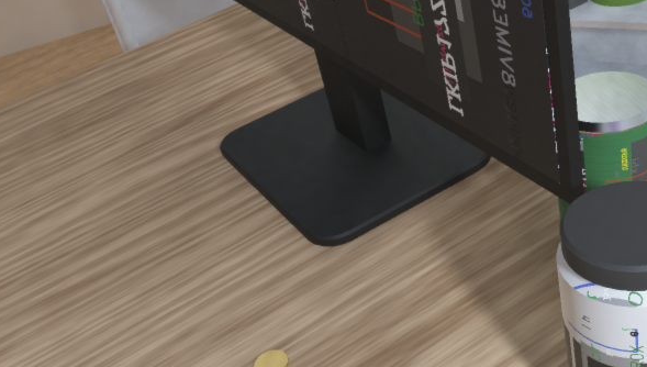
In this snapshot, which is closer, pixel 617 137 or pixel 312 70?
pixel 617 137

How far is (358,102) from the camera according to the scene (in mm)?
696

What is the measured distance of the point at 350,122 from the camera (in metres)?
0.722

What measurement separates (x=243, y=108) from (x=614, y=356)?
0.537 meters

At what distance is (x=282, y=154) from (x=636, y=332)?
1.379 feet

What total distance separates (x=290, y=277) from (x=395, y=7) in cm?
21.3

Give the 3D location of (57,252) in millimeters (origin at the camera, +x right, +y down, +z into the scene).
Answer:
(-222, 57, 729)

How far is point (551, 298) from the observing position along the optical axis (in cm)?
54.5

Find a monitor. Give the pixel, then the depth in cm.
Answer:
(415, 41), 52.8 cm

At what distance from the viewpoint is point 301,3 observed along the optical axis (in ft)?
2.198

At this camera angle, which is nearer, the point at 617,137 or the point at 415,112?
the point at 617,137

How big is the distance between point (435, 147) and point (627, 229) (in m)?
0.323

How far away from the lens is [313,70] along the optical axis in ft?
2.934

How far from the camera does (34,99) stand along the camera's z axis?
39.46 inches

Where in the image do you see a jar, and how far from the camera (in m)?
(638,314), 0.376 m

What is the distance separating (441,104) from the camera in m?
0.537

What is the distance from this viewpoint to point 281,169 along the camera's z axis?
0.732 metres

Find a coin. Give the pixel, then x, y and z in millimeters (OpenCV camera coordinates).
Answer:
(271, 364), at (-33, 117, 556)

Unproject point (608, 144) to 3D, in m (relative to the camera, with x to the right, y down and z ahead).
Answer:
(0.161, -0.022, 0.479)
